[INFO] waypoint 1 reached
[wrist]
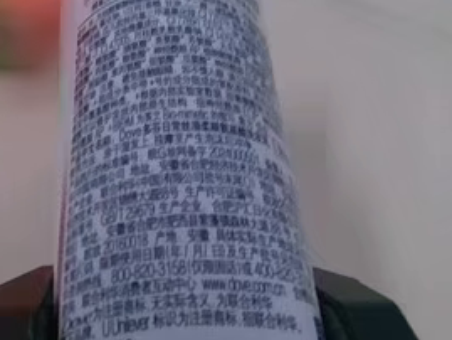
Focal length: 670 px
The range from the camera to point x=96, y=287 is 68 mm.
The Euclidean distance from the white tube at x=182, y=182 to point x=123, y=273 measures 12 mm.
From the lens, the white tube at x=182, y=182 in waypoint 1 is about 73 mm away.
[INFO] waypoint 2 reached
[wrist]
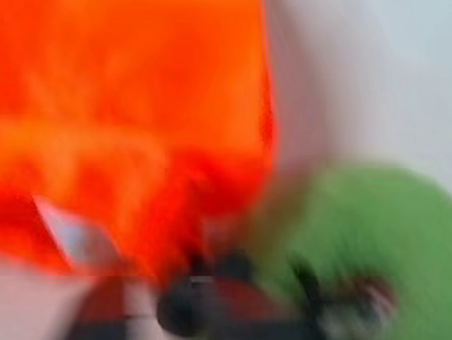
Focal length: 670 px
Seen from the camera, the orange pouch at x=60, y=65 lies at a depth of 151 mm.
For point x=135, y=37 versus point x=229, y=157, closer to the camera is point x=229, y=157.
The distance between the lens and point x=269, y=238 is 144 mm.
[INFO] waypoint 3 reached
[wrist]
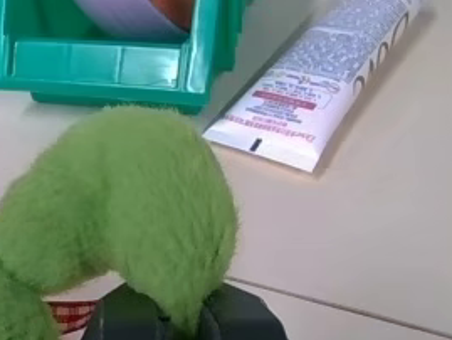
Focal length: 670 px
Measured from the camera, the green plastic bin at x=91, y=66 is 338 mm away.
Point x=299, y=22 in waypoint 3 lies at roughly 425 mm from the camera.
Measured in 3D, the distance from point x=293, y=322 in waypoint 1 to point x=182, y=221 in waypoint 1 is 16 mm.
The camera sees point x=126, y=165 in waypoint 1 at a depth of 75 mm.
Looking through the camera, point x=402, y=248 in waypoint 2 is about 142 mm away.
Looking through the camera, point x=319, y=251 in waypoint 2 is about 141 mm away.
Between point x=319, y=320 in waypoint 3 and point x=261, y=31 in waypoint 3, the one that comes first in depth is point x=319, y=320 in waypoint 3.
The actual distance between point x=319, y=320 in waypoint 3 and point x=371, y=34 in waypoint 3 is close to 188 mm.
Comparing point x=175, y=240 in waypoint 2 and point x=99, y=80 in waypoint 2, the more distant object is point x=99, y=80 in waypoint 2.
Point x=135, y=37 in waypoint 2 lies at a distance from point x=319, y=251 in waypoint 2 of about 64 mm.
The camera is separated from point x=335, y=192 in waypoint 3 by 308 mm.
